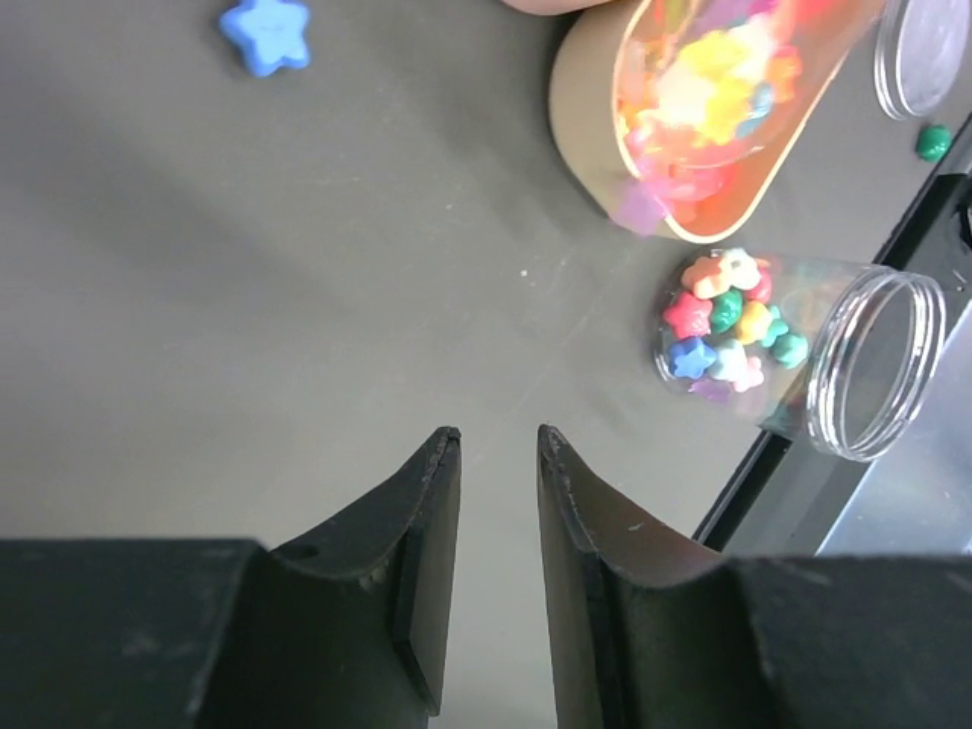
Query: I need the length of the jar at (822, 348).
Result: 5.1 in
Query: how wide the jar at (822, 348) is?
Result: 3.2 in
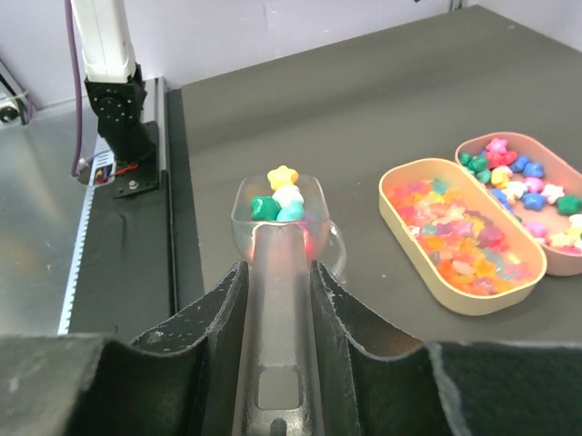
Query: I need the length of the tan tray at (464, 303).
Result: 7.6 in
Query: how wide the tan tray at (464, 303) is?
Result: 4.5 in
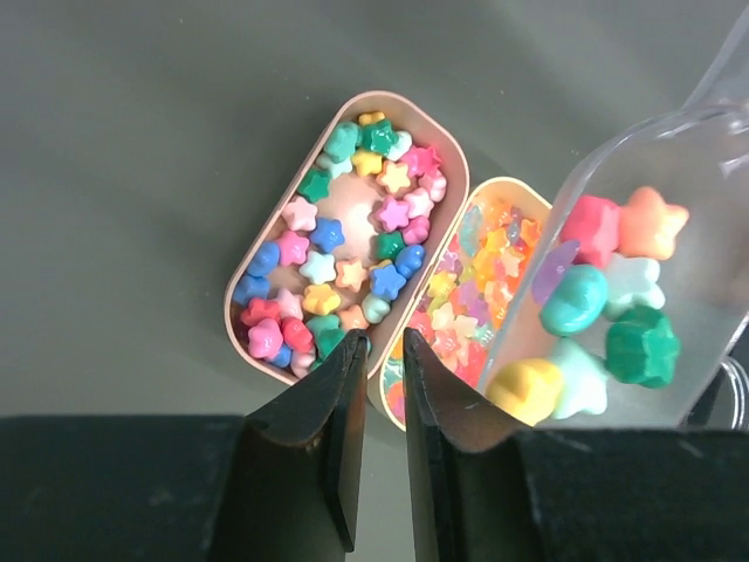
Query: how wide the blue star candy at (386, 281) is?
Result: 0.8 in
